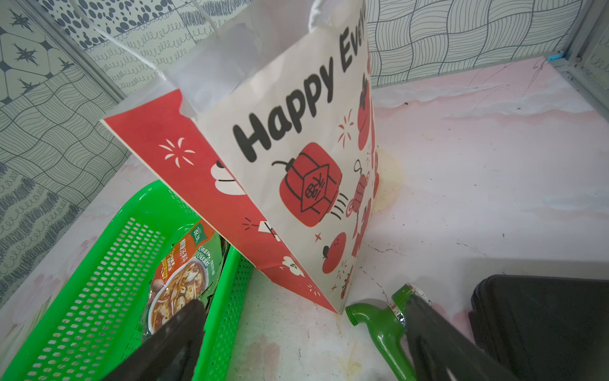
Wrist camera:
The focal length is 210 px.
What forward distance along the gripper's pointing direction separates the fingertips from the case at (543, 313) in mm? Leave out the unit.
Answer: 45
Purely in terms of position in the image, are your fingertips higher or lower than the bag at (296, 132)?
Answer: lower
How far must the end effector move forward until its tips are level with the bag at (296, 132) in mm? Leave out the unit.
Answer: 52
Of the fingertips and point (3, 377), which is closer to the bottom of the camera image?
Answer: point (3, 377)
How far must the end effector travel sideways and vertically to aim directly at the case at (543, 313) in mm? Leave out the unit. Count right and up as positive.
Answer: [+186, -68]
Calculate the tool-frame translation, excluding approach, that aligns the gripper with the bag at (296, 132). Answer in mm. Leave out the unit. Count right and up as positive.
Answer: [-4, +61]
